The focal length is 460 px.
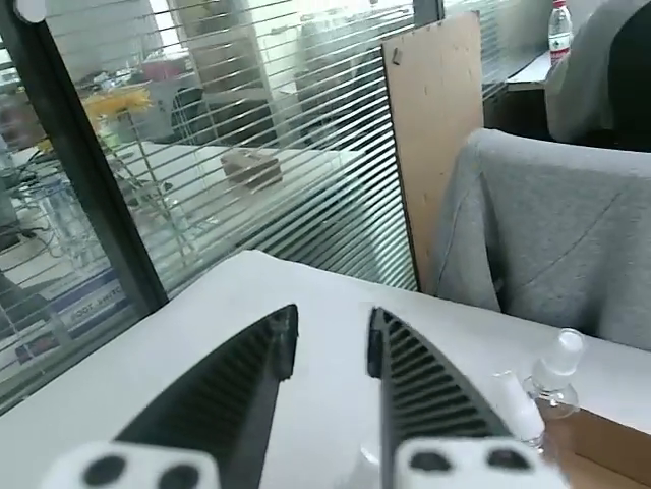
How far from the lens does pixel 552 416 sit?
0.363 m

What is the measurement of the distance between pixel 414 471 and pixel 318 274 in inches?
23.60

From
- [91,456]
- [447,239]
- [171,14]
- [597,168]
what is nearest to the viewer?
[91,456]

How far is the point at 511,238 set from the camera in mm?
501

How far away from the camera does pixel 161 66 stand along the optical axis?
2.412ft

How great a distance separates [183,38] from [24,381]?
1.876 ft

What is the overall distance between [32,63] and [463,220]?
22.88 inches

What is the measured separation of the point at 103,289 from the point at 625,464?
69.6 cm

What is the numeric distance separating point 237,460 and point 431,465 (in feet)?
0.110

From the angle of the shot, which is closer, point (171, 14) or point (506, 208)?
point (506, 208)

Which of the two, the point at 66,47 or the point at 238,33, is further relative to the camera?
the point at 238,33

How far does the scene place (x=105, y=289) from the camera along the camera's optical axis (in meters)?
0.719

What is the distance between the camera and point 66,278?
67.9 cm

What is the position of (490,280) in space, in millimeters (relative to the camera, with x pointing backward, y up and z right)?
(-542, -42, 184)

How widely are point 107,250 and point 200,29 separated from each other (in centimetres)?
39.4

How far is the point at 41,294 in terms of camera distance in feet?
2.155

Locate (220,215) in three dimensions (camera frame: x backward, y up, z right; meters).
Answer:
(-0.868, 0.056, -0.216)

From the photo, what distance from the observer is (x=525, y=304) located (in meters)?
0.529

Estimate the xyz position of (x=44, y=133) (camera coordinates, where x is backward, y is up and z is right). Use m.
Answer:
(-0.628, 0.151, -0.396)

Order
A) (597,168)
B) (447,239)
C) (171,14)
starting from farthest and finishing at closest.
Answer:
(171,14) → (447,239) → (597,168)

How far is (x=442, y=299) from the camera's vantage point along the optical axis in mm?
567

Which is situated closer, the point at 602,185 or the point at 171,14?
the point at 602,185

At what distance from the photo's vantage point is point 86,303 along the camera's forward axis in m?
0.701
